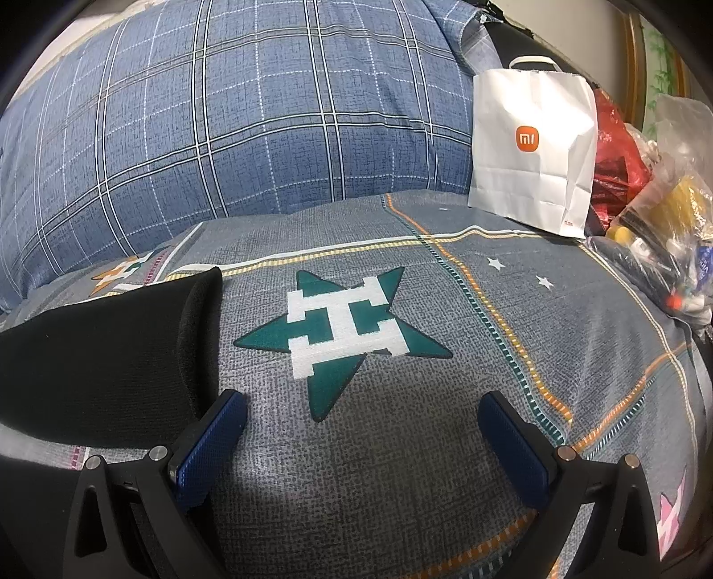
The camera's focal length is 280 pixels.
From the camera's point of view, which is nearer: the surface at (377, 112) or the surface at (541, 275)?
The surface at (541, 275).
Tell me: the surface at (269, 491) or the surface at (272, 190), which is nearer the camera?
The surface at (269, 491).
Is the surface at (356, 192) less than 0.18m out from the lens?
No.
What's the depth to the surface at (417, 457)?
Roughly 0.095m.
How far away from the viewer does the surface at (467, 475) sit?
Roughly 0.088m.
Determine the distance from the surface at (269, 491) to the surface at (417, 457).
Roughly 0.058m.
What is the true 3D distance from the surface at (356, 192) to the surface at (467, 475)?
Roughly 0.339m.
